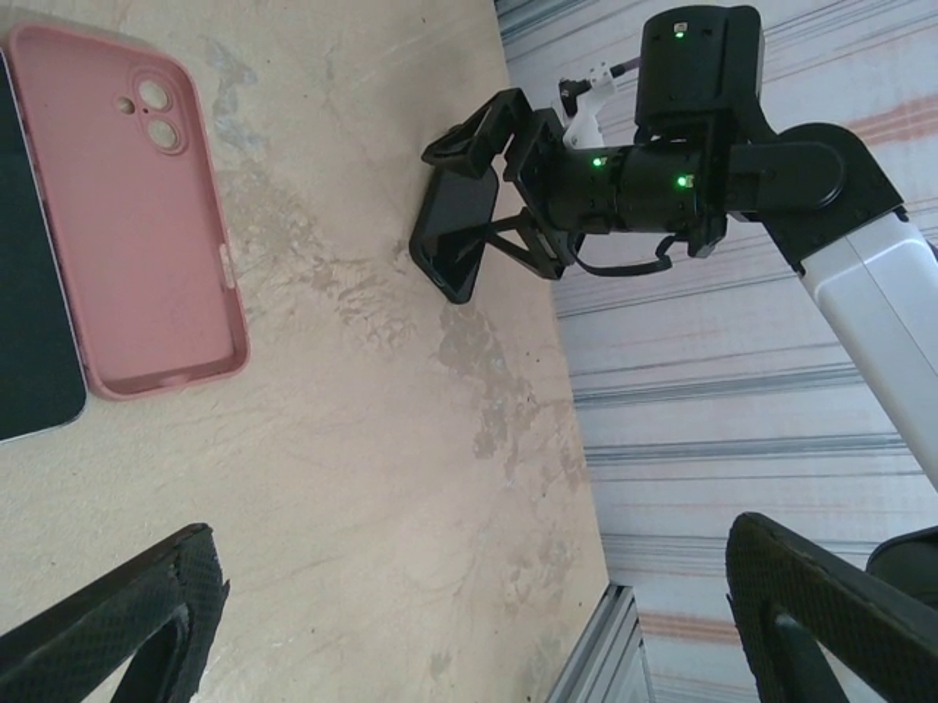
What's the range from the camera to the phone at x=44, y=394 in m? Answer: 0.205 metres
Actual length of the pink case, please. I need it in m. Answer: 0.153 metres
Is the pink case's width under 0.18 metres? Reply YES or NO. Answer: YES
